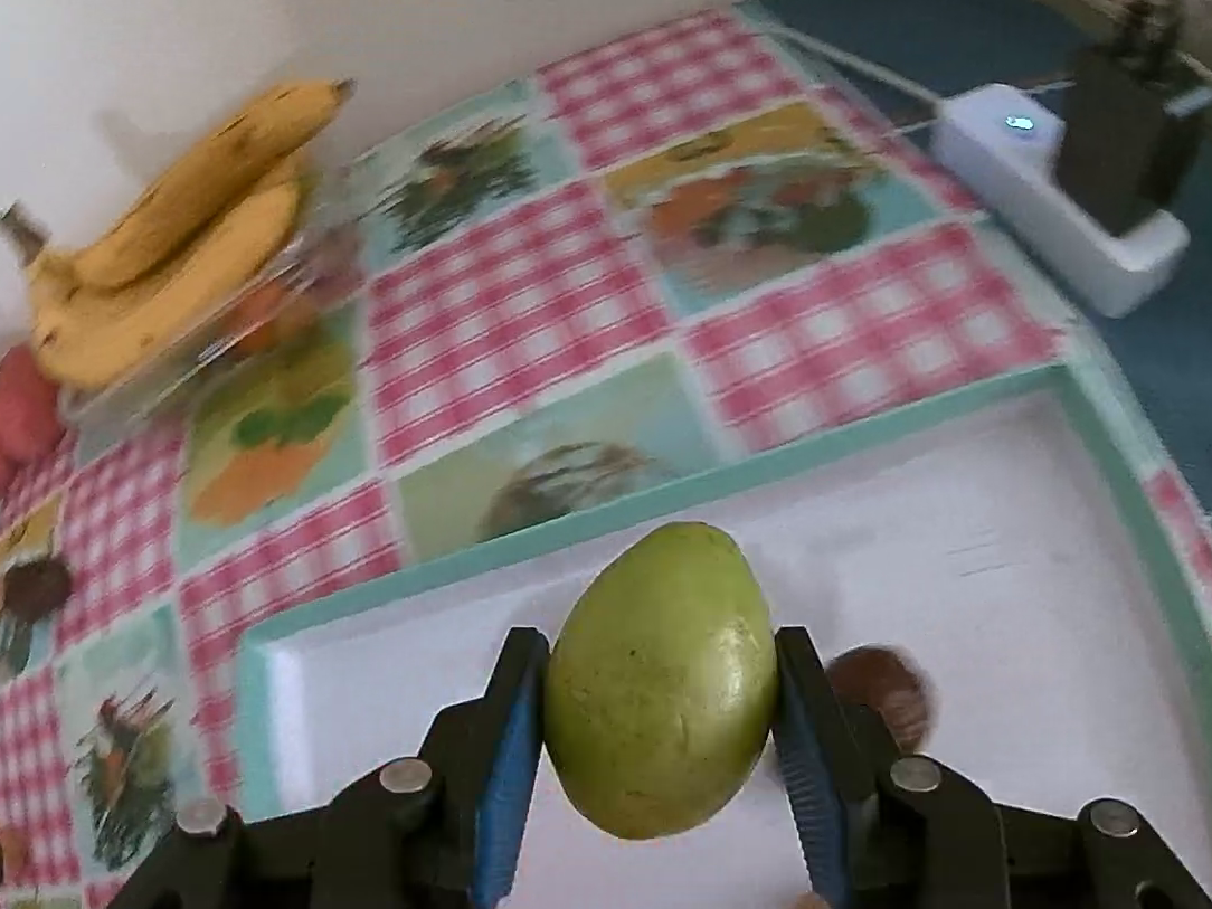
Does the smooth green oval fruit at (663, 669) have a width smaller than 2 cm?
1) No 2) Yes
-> 1
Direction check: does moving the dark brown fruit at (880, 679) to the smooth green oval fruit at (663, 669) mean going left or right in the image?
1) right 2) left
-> 2
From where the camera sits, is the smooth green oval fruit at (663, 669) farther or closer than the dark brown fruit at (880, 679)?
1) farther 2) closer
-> 2
